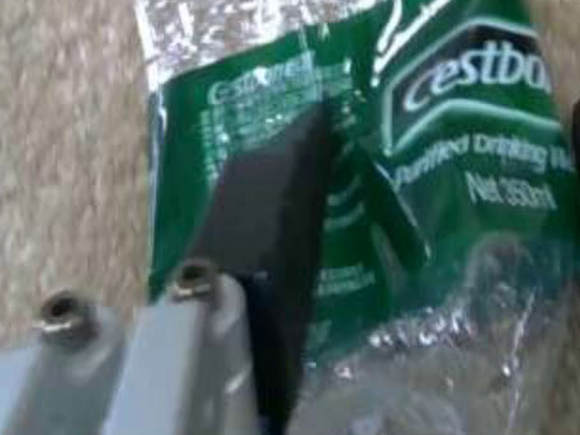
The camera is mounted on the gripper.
Q: I need to know: is the spot at (322, 42) over 0.06 metres from the camera?
A: No
B: Yes
A: B
Q: I need to know: is the spot at (196, 70) over 0.2 metres from the camera?
A: No
B: Yes
A: A
Q: I need to know: is the spot at (262, 97) over 0.2 metres from the camera?
A: No
B: Yes
A: A
Q: I need to know: is the spot at (267, 184) over 0.056 metres from the camera?
A: Yes
B: No
A: A
Q: I need to know: is the spot at (244, 136) over 0.07 metres from the camera?
A: Yes
B: No
A: A
